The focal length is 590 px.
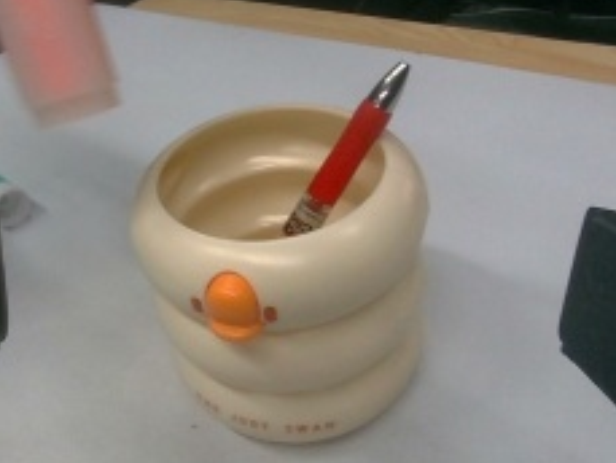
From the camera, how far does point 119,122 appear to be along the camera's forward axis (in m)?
0.43

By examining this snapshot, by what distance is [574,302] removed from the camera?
9.1 centimetres

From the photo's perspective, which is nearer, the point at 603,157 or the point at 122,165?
the point at 603,157

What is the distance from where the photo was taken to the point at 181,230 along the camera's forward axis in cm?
17.5

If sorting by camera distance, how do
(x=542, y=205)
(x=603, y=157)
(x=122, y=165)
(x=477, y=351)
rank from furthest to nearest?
(x=122, y=165) → (x=603, y=157) → (x=542, y=205) → (x=477, y=351)

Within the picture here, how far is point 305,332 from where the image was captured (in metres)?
0.18

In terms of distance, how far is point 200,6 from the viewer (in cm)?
64.6

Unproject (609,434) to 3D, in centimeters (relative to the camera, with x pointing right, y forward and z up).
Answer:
(10.5, 22.9, -7.1)

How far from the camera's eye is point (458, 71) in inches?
17.10

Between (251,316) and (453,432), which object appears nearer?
(251,316)

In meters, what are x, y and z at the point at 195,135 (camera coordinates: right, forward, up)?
(-0.043, 0.219, 0.037)

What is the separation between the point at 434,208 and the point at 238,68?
22.8 cm

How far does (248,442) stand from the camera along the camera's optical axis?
232 mm

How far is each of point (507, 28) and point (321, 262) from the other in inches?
73.57

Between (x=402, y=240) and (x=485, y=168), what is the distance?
18.3 cm

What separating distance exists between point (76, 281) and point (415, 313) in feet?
0.60

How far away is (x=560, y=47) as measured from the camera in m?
0.49

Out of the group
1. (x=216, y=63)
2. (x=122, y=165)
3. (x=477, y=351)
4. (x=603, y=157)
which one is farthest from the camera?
(x=216, y=63)

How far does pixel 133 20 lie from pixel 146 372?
1.468 feet

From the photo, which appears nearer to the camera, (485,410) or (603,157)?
(485,410)

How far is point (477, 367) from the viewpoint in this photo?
25.1 cm

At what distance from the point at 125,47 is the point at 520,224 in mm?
398

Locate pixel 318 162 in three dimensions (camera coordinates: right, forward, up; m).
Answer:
(0.004, 0.240, 0.028)
